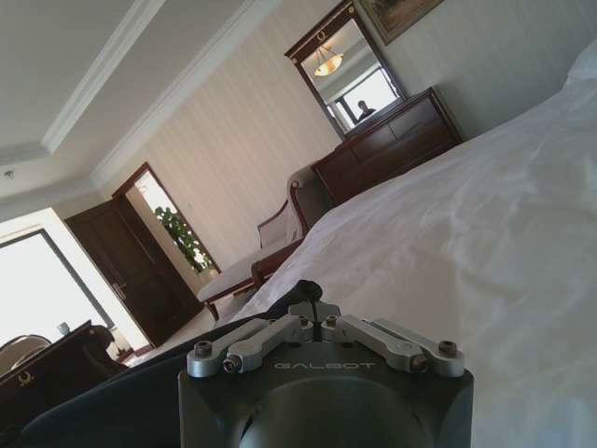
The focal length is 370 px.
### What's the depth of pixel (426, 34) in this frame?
About 294 centimetres.

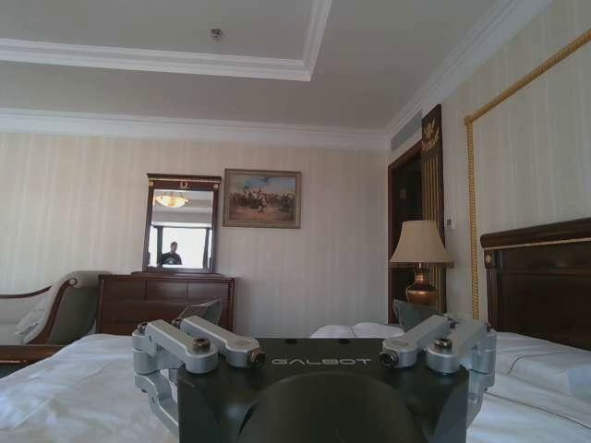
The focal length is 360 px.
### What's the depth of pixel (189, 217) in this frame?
About 365 centimetres.

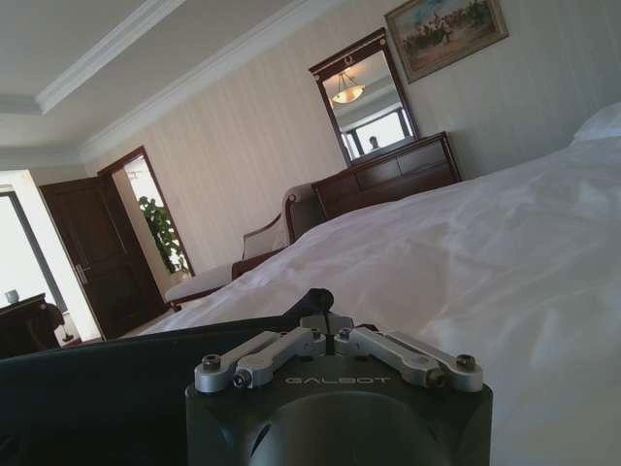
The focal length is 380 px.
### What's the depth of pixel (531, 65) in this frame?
About 287 centimetres.

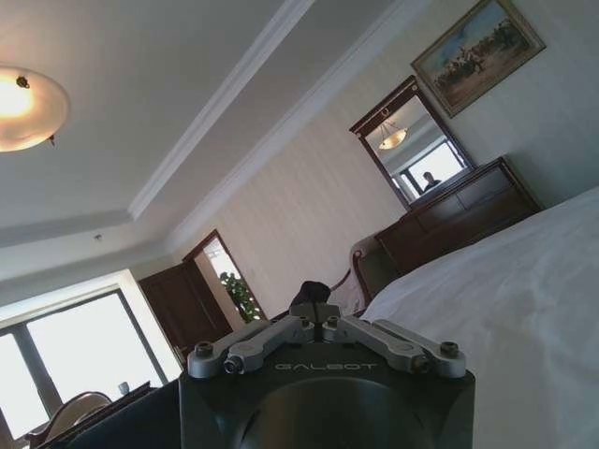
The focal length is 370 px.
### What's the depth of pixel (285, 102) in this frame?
About 368 centimetres.

